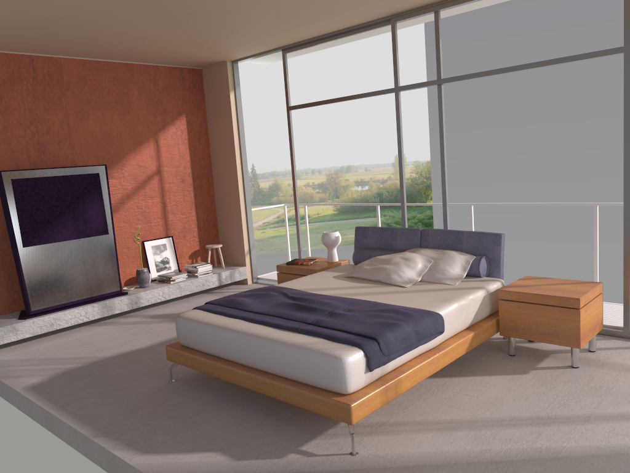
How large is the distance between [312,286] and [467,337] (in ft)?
4.91

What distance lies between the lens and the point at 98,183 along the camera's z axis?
21.1 feet

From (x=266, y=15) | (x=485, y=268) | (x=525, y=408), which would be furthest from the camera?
(x=266, y=15)

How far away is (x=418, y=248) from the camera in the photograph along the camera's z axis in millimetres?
5295

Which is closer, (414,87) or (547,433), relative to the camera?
(547,433)

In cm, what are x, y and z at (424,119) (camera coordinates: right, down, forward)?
(504, -541, 2519)

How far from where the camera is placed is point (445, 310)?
403cm

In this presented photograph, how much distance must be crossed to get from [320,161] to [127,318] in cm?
1889

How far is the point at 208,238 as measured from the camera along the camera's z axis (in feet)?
26.6

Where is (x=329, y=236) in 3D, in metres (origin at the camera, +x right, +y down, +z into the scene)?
(0.16, 0.00, 6.04)

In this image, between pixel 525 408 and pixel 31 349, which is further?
pixel 31 349

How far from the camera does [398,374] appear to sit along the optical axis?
3.51m

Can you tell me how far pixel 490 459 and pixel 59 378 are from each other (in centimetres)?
364

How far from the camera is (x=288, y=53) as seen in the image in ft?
24.2

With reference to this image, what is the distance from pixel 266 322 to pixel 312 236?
21.3m

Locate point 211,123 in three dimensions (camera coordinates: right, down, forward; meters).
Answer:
(-1.51, -1.65, 7.95)

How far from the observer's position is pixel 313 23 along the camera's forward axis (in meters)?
5.85

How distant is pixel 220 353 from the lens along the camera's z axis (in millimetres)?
4015

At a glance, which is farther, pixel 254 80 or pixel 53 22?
pixel 254 80

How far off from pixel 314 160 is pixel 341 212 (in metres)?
2.68

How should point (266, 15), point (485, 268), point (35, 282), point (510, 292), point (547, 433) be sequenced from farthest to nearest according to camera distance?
point (35, 282), point (266, 15), point (485, 268), point (510, 292), point (547, 433)

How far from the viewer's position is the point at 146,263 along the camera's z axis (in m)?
7.38

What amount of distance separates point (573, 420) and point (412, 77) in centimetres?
2325
